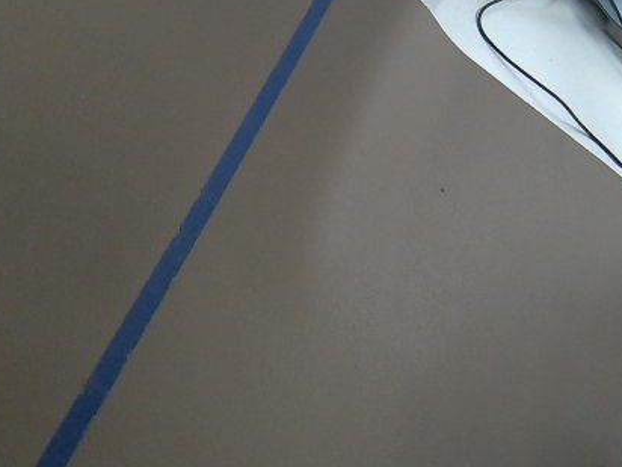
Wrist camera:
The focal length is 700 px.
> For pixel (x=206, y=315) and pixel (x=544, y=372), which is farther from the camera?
pixel (x=544, y=372)
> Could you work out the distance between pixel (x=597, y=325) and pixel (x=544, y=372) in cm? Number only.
6.5
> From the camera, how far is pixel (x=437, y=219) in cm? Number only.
41.9
